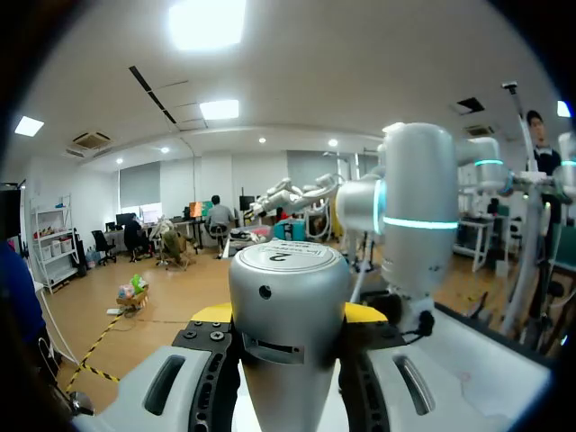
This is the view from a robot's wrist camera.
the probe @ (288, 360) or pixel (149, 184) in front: probe @ (288, 360)
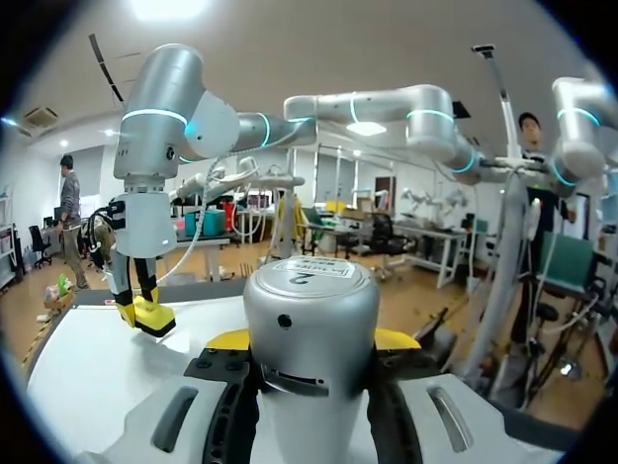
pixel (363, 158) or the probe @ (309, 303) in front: probe @ (309, 303)
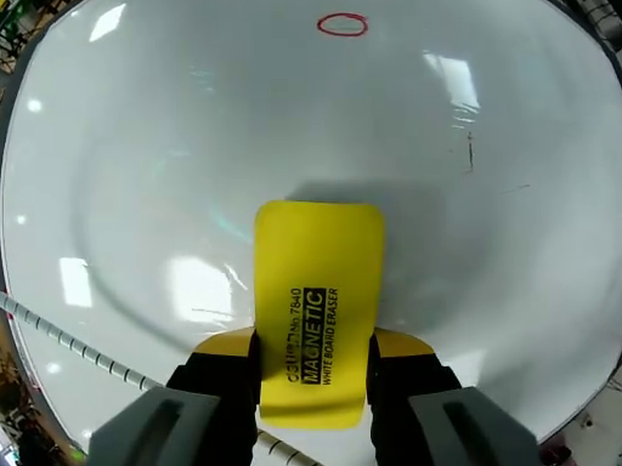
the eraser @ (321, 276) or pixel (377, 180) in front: eraser @ (321, 276)
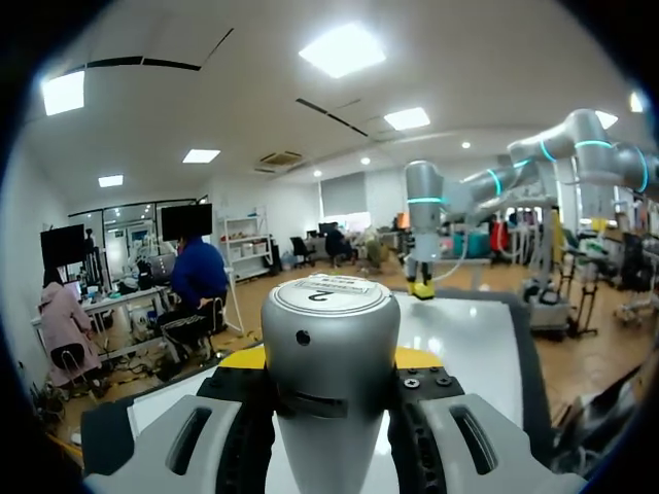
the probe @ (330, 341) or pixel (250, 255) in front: probe @ (330, 341)
